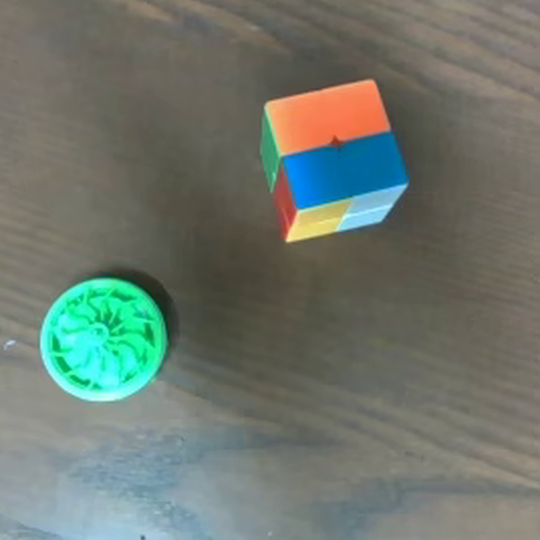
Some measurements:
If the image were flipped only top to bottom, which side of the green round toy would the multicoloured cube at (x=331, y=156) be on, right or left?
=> right
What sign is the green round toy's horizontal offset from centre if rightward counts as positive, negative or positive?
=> negative
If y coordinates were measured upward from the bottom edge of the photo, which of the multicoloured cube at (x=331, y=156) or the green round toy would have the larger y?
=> the multicoloured cube
